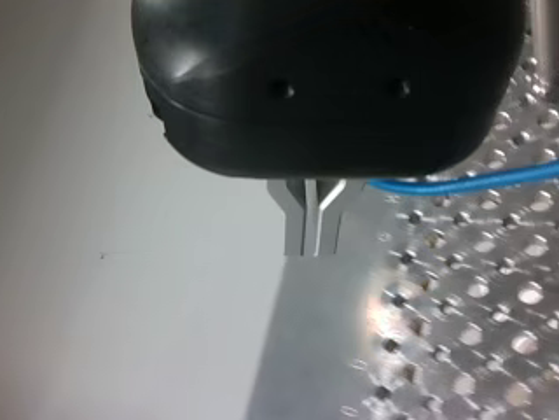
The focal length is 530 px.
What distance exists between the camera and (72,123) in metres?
1.61

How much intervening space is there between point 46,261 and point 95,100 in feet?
1.68

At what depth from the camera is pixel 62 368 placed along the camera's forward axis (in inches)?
49.25

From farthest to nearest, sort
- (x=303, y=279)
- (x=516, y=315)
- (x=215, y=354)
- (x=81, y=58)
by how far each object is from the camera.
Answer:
(x=81, y=58), (x=215, y=354), (x=303, y=279), (x=516, y=315)

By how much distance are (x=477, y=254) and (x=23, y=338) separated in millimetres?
1368

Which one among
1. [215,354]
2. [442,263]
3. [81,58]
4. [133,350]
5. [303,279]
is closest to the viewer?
[442,263]

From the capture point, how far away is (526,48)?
0.26 m

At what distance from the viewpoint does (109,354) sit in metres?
1.21

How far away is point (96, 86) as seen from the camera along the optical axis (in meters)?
1.64

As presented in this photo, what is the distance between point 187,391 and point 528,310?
38.74 inches

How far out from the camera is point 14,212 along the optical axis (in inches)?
61.59

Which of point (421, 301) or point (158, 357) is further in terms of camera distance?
point (158, 357)

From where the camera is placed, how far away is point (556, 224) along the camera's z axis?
0.22 m

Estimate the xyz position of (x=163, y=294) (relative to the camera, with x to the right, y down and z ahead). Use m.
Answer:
(-0.267, 0.195, 1.210)

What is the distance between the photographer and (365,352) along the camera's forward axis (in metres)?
0.23

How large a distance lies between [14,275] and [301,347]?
1.42 metres

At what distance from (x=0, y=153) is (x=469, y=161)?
1.79m

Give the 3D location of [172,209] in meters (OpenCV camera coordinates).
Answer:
(-0.264, -0.002, 1.300)

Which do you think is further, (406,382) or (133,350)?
(133,350)

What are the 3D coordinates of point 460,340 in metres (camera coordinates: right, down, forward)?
(0.074, 0.054, 0.219)

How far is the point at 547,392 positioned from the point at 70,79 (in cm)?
177.4

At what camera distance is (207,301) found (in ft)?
3.78

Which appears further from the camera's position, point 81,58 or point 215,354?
point 81,58
